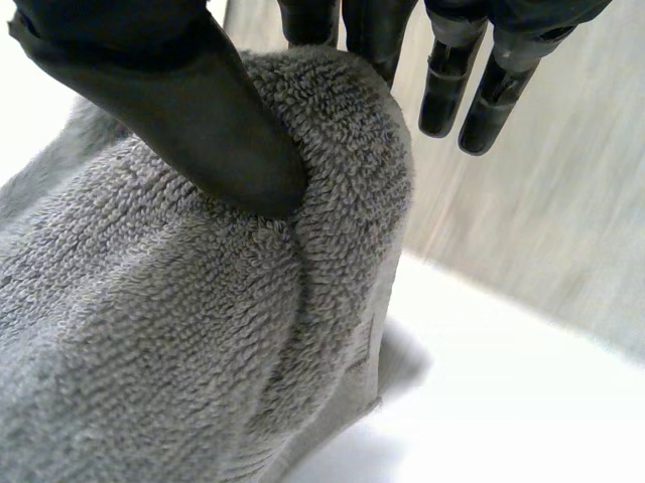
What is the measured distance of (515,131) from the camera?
0.562m

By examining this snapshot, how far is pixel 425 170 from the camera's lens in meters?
0.648

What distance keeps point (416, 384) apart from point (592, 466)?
0.163 meters

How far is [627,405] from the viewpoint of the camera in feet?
1.439

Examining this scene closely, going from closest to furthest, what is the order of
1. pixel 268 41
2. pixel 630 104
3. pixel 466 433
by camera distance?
pixel 466 433 < pixel 630 104 < pixel 268 41

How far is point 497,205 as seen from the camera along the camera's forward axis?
593mm

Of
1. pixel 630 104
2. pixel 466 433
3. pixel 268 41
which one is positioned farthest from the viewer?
pixel 268 41

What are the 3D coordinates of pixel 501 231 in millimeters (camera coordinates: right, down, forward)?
(275, -9, 596)

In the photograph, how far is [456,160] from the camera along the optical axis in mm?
617

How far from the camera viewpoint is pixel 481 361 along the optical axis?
445 millimetres

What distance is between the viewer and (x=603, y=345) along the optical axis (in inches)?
21.29

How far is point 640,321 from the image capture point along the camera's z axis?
0.514 m

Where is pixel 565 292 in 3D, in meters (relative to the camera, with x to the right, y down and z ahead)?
(0.350, 0.077, 0.559)

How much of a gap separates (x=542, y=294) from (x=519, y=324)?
0.071 meters

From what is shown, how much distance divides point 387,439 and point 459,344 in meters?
0.182

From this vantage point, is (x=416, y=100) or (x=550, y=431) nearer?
(x=550, y=431)

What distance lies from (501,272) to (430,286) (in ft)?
0.383

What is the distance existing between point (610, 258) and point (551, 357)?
160 mm

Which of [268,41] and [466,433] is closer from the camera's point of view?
[466,433]

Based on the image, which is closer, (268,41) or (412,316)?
(412,316)

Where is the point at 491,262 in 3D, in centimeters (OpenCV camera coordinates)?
(26.6, 3.7, 61.1)

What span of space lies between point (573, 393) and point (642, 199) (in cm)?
26.0

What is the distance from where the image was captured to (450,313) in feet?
1.725
